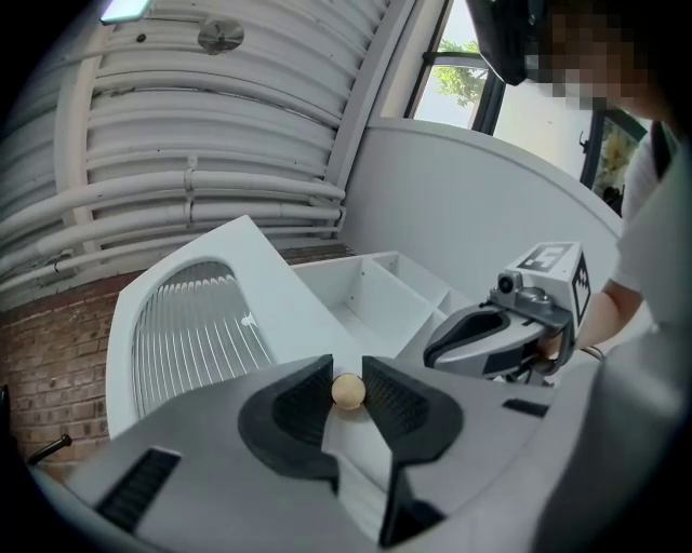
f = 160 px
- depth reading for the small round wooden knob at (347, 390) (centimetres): 10
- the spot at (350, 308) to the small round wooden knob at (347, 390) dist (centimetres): 62
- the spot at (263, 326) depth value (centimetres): 14
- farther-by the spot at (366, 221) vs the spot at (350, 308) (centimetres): 61
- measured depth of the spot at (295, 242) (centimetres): 127
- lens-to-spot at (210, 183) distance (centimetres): 57
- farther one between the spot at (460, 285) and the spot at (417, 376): spot at (460, 285)
